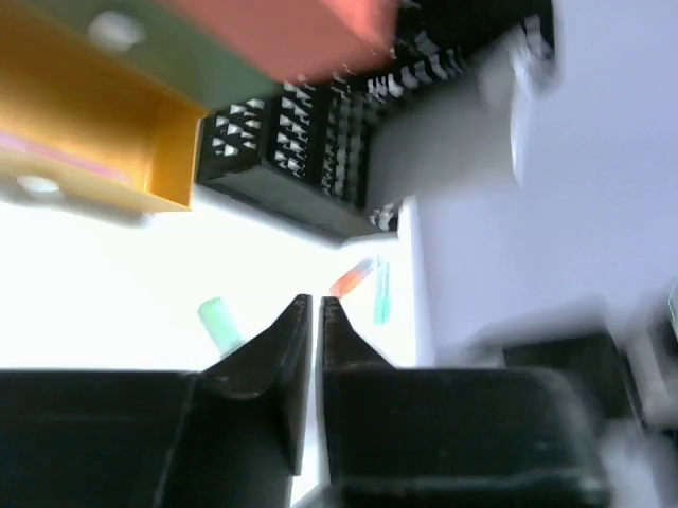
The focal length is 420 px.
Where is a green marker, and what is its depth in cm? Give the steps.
Location: (215, 316)
Endpoints: (208, 333), (232, 318)
Size in the image = √((232 - 208)² + (333 - 318)²) = 28 px
Actual size ≈ 2.9 cm
Distance = focal length × actual size / size in the image = 420 × 2.9 / 28 = 43.5 cm
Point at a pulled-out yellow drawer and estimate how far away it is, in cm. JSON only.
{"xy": [88, 126], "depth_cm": 32.0}
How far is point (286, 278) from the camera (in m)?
0.48
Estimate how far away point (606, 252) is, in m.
0.64
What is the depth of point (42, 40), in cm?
29.4
